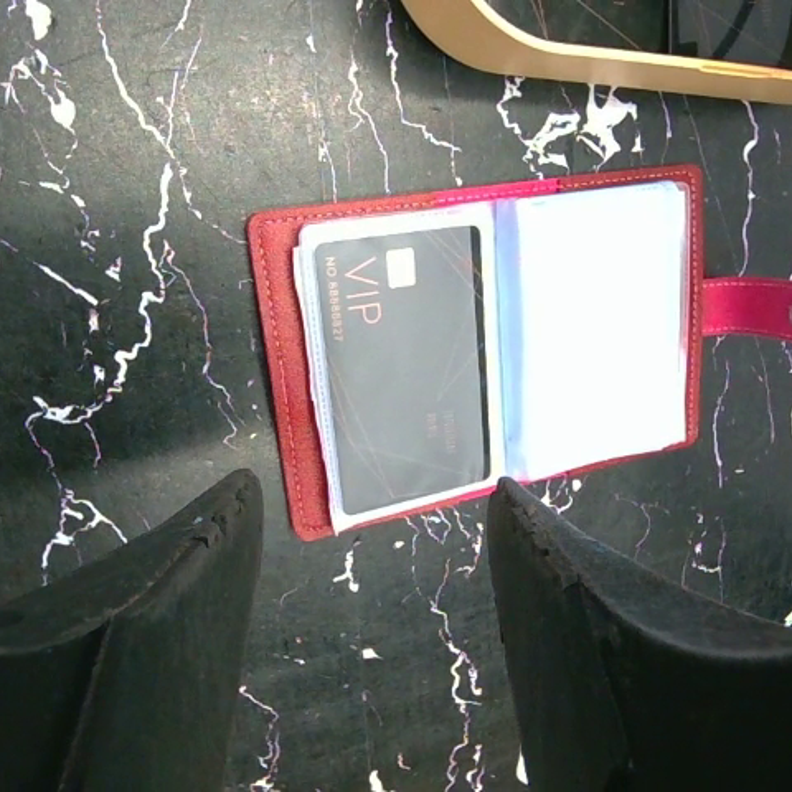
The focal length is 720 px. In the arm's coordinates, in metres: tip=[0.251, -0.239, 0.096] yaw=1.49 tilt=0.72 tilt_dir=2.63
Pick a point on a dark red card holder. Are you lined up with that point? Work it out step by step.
Dark red card holder: at (782, 309)
Going straight down, the gripper lands at: (291, 407)
Offset right in the picture ≈ 0.168 m
Offset up in the picture ≈ 0.027 m
Picture right, in the arm's axes = (cos(yaw), sin(yaw)) = (cos(1.49), sin(1.49)) = (0.081, 0.997)
Picture up, in the arm's axes = (-sin(yaw), cos(yaw)) = (-0.997, 0.081)
Move = offset right × picture right + offset up × picture up = 0.168 × (0.081, 0.997) + 0.027 × (-0.997, 0.081) = (-0.013, 0.170) m
Target = tip + move = (0.251, -0.239) + (-0.013, 0.170) = (0.238, -0.069) m
Distance to move = √((-0.013)² + 0.170²) = 0.170 m
Lined up (within 0.02 m)? 0.170 ≥ 0.02, so no
